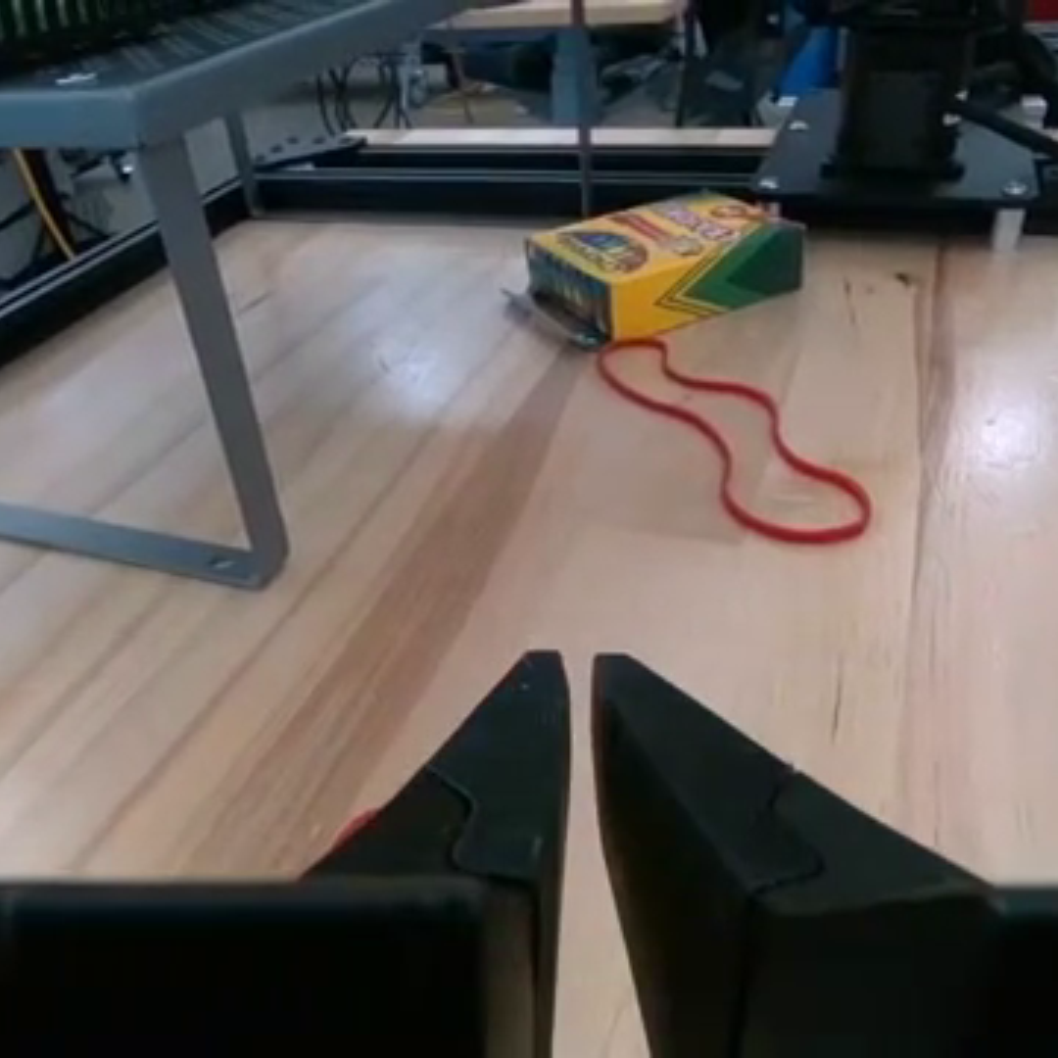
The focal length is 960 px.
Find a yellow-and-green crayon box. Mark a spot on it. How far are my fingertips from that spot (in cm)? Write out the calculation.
Where the fingertips would meet: pixel (583, 703), depth ≈ 11.0 cm
Yellow-and-green crayon box: pixel (653, 265), depth ≈ 38.3 cm
Ahead = object depth - fingertip depth = 38.3 - 11.0 = 27.3 cm
Right of the fingertips ≈ 5.4 cm
Down from the fingertips ≈ -12.8 cm
Distance = √(ahead² + right² + down²) = √(27.3² + 5.4² + (-12.8)²) = 30.6 cm
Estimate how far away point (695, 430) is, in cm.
32.9
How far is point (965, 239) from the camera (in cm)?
44.2
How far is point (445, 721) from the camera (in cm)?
23.1
